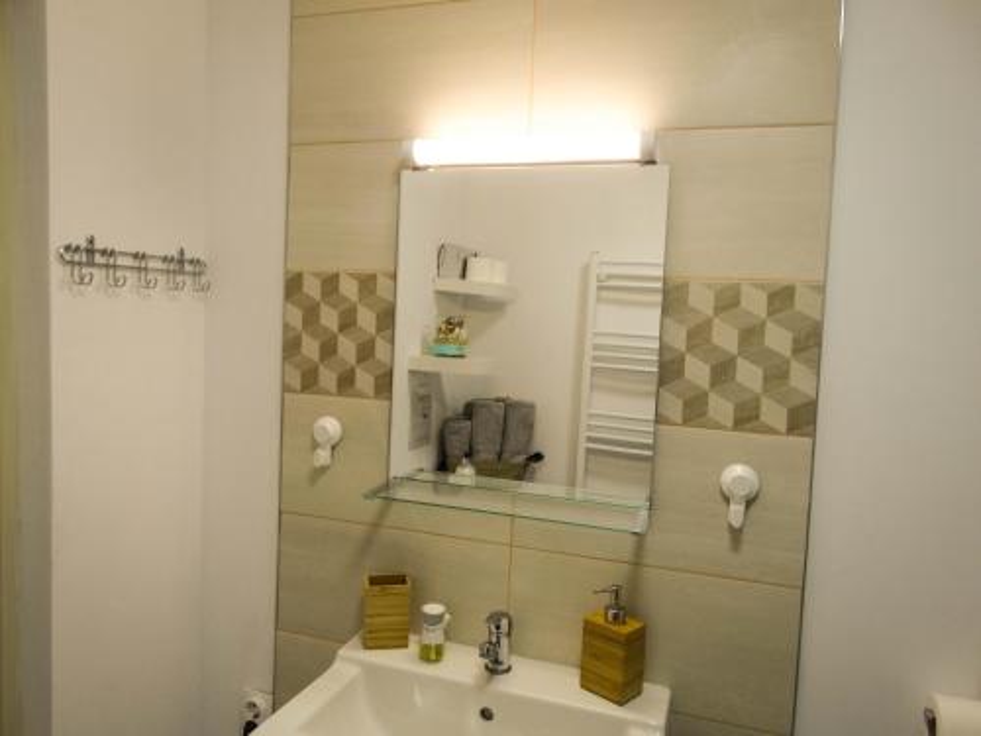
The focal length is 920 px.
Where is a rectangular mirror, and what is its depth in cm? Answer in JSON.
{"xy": [530, 328], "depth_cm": 151.2}
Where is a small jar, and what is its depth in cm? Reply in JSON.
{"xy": [432, 630], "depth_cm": 150.1}
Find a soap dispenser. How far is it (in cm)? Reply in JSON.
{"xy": [613, 650], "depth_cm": 140.6}
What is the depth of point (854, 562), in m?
1.39
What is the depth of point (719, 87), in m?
1.40
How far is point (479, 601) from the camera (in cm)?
156.1
